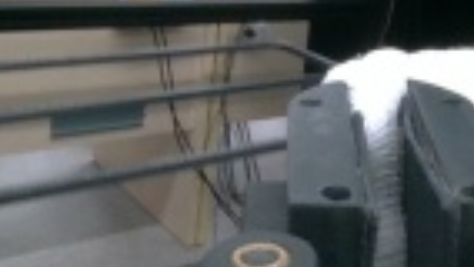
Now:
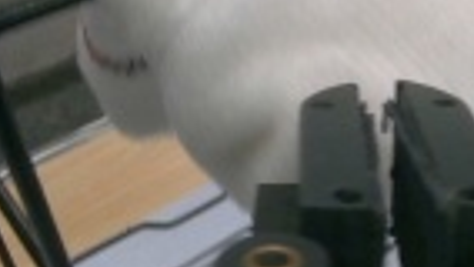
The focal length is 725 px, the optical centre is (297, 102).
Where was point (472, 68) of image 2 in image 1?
out of view
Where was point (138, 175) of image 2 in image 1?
out of view
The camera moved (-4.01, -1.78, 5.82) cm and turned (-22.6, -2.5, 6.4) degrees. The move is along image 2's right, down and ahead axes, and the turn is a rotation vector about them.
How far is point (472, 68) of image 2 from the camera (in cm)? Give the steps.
Match in image 1: out of view, so can't triangulate
Estimated depth ≈ 11.4 cm
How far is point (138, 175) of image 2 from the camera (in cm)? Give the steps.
Match in image 1: out of view, so can't triangulate
Estimated depth ≈ 46.0 cm
